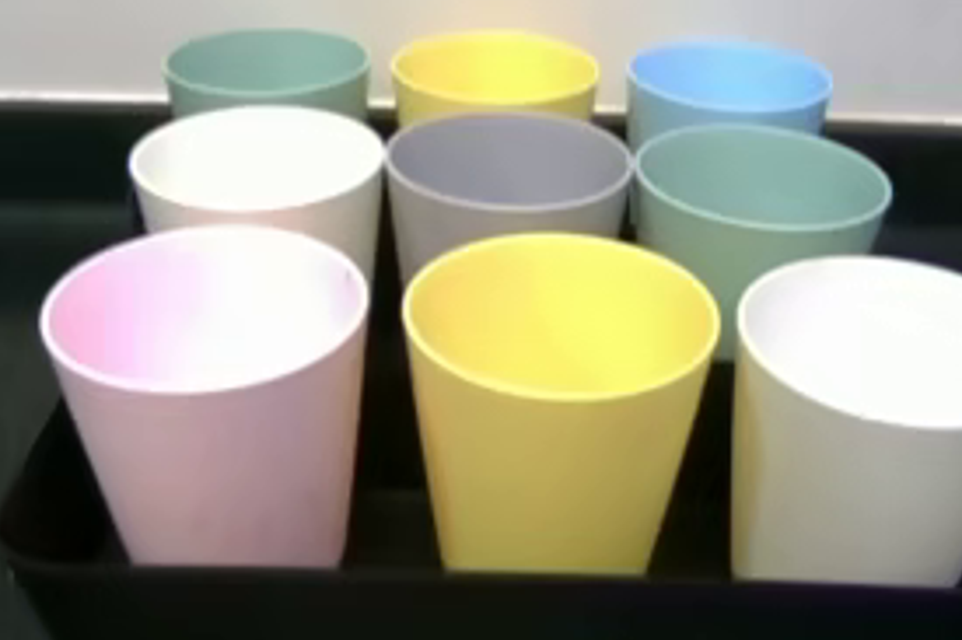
How far should the jaws open to grab the yellow cup seen at <561, 320>? Measure in cm.
=> 6.3 centimetres.
Would the pink cup seen at <201, 320> make it through a 10 centimetres-wide passage? (Y/N)
=> Y.
What distance separates the pink cup seen at <201, 320> from the camera? Measure in cm.
=> 29.4 centimetres.
